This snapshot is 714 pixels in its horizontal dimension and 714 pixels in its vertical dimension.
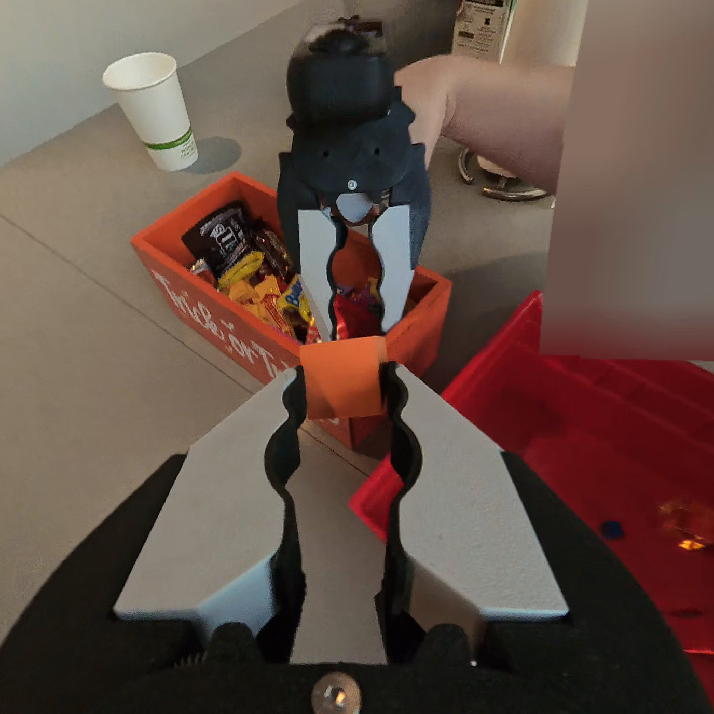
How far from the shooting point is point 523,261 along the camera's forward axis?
485 mm

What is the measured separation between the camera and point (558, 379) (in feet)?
1.13

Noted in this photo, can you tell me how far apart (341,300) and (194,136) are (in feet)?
1.57

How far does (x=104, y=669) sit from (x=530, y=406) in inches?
14.64

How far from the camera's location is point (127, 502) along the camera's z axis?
0.258 ft

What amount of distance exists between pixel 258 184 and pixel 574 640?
43.0cm

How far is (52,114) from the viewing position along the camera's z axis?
1.23 metres

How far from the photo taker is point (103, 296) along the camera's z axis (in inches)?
19.06

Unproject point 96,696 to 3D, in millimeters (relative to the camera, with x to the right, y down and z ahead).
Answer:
(-34, 44, 48)

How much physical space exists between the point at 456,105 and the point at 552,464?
0.29 metres

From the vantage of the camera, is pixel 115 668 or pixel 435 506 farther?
pixel 435 506

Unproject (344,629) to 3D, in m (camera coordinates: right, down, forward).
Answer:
(-0.008, 0.196, 0.275)

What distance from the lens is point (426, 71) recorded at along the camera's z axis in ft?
1.07

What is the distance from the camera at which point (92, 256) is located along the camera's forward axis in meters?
0.53

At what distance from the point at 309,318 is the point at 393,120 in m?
0.17

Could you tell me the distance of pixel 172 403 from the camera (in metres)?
0.39

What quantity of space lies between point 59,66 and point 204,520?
1.56 meters

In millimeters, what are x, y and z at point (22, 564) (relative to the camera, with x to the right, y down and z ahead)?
(-267, 167, 310)

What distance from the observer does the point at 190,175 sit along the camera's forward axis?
61.7 cm

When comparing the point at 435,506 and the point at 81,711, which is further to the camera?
the point at 435,506
